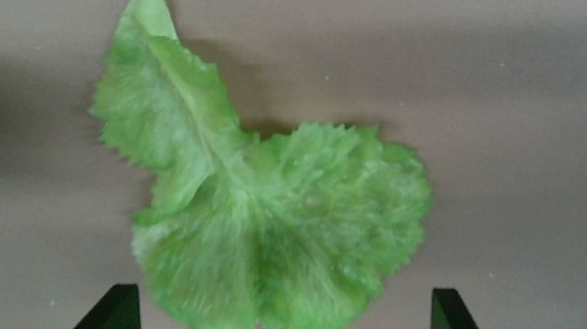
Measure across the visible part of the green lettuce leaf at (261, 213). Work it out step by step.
Physical size ~ 14.7 cm
Opposite edges: (94, 103), (380, 292)
Size in the image = sqrt((380 - 94)**2 + (292 - 103)**2) = 343 px
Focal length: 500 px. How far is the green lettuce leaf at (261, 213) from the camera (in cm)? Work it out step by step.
Distance = focal length * physical size / size in the image = 500 * 14.7 / 343 = 21.4 cm
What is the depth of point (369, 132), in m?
0.202
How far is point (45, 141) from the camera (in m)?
0.204
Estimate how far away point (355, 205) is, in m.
0.208
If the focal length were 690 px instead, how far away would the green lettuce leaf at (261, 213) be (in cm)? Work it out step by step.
Distance = focal length * physical size / size in the image = 690 * 14.7 / 343 = 29.6 cm
